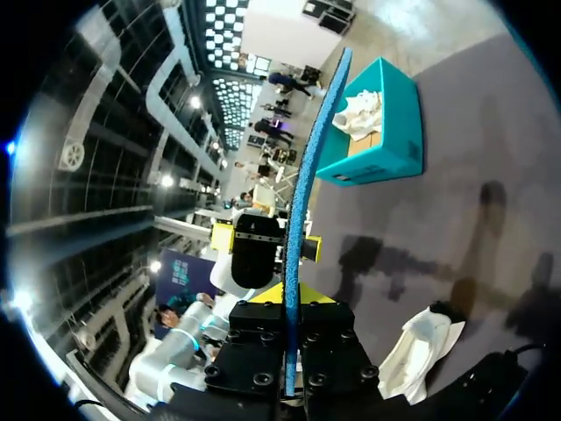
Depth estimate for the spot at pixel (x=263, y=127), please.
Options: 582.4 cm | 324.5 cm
582.4 cm
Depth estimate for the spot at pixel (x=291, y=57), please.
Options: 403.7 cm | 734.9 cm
403.7 cm
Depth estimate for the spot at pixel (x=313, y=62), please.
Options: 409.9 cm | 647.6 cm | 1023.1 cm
409.9 cm
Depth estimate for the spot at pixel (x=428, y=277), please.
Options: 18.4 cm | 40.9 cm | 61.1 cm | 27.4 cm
27.4 cm
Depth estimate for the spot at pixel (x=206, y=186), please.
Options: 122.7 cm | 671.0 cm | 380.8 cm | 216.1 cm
671.0 cm
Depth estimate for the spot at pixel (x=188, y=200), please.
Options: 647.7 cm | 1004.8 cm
647.7 cm
